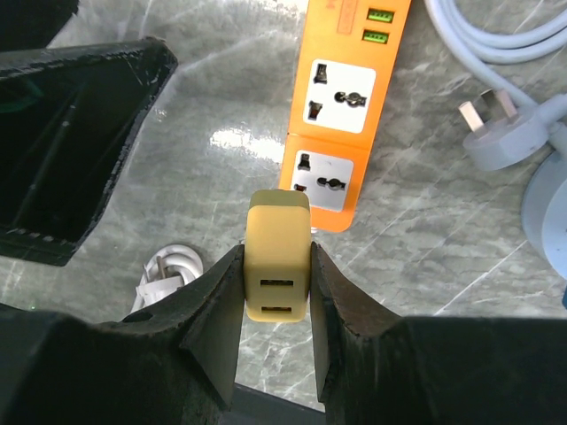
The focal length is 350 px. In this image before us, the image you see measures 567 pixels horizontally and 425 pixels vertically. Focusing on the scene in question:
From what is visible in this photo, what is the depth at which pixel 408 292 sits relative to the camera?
10.39 inches

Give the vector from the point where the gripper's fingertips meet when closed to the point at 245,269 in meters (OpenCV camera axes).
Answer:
(-0.012, 0.004, -0.016)

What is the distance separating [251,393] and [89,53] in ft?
1.080

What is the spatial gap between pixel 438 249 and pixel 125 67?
0.716ft

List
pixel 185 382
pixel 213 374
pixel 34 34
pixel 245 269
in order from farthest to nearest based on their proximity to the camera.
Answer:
pixel 34 34, pixel 245 269, pixel 213 374, pixel 185 382

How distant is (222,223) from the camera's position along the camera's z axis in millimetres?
269

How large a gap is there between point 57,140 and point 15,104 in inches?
0.56

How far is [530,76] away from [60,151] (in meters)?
0.231

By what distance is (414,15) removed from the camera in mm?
191

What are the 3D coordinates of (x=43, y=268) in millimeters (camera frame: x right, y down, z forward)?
(-233, 55, 327)

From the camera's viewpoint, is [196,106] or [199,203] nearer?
[196,106]

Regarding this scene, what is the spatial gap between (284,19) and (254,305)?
6.46 inches

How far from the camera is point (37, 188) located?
0.106 m

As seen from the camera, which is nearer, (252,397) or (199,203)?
(199,203)

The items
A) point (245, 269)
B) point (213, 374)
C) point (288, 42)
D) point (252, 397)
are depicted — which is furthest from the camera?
point (252, 397)

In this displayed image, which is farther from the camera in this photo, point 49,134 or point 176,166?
point 176,166

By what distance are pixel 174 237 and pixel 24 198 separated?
18.1cm

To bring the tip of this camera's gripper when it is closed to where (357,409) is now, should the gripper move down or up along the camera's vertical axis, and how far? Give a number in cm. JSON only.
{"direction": "down", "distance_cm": 1.7}

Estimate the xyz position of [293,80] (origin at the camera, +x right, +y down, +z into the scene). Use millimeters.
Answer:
(2, -81, 217)

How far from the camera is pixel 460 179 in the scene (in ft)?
0.732

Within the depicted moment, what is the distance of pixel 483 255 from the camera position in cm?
24.1

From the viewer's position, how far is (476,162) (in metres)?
0.186

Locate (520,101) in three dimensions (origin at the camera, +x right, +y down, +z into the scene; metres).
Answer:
(0.122, -0.058, 0.182)

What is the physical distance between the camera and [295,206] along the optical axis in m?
0.148

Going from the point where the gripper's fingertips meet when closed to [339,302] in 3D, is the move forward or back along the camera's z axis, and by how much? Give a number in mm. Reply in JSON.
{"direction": "back", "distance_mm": 62}

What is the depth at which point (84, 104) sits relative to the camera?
113 millimetres

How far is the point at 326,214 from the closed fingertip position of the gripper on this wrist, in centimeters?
7.4
